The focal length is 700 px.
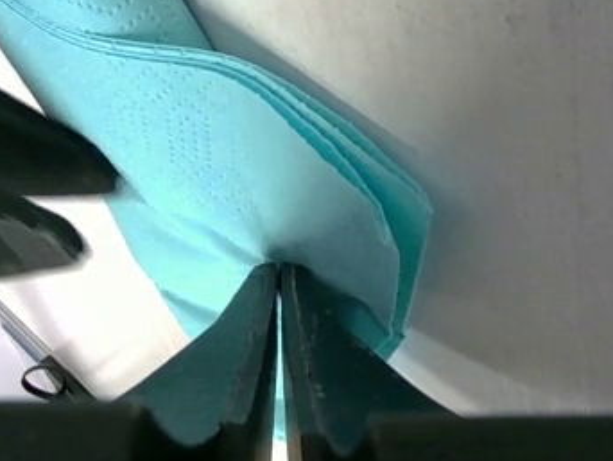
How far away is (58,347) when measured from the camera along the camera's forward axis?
531 mm

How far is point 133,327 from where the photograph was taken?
31.8 cm

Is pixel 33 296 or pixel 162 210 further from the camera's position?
pixel 33 296

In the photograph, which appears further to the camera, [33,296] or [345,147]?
[33,296]

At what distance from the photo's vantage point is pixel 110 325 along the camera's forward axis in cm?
35.0

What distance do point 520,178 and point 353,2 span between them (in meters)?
0.032

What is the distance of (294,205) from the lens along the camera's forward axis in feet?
0.406

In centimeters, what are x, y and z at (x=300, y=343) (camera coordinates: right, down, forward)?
(-0.1, 1.6, 10.0)

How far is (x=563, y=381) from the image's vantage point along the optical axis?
0.357 feet

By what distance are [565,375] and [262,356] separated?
0.047 meters

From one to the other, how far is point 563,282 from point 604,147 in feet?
0.079

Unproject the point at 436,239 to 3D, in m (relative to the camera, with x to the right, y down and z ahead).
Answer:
(0.020, 0.001, 0.110)

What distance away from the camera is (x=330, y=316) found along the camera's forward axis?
4.42 inches

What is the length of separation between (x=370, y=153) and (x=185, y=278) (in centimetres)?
8.4

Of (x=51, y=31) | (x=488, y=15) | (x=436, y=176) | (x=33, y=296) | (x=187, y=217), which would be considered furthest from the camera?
(x=33, y=296)

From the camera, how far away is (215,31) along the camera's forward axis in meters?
0.120

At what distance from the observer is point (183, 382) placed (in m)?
0.085

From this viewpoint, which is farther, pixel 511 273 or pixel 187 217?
pixel 187 217

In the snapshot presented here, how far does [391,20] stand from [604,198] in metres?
0.034

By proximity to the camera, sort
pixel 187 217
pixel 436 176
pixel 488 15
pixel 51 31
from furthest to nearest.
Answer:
pixel 187 217 → pixel 51 31 → pixel 436 176 → pixel 488 15

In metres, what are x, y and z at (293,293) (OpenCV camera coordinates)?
(-0.002, 0.010, 0.123)

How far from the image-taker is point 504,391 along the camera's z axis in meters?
0.124

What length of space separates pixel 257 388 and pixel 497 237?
0.040 m
